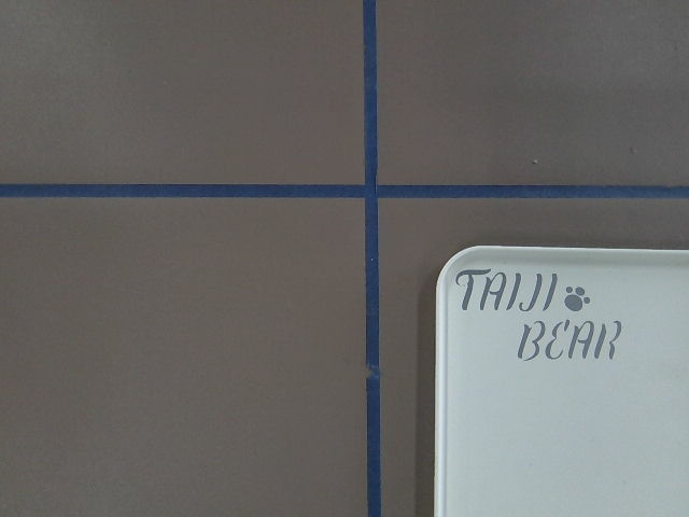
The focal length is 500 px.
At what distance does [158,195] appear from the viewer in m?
0.37

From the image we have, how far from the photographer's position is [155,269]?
0.37m

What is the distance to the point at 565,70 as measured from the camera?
15.40 inches

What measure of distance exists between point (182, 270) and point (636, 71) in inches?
15.17

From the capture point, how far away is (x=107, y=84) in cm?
37.3

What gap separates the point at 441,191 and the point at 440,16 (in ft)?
0.45

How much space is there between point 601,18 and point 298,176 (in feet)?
0.89

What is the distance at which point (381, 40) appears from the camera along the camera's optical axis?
1.262ft

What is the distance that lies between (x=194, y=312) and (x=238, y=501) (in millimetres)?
142

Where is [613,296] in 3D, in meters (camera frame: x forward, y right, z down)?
(0.384, 0.206, 0.027)

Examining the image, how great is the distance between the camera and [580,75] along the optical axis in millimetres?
392

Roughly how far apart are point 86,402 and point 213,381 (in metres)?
0.09

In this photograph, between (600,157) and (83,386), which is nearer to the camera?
(83,386)

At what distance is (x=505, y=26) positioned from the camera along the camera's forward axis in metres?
0.39

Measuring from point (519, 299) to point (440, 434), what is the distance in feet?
0.38

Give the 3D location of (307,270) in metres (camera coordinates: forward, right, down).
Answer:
(0.375, -0.028, 0.007)

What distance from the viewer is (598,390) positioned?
381 mm

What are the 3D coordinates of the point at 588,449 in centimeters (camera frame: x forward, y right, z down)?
(37.8, 18.4, 14.3)

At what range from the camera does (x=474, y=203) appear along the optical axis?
38.4cm
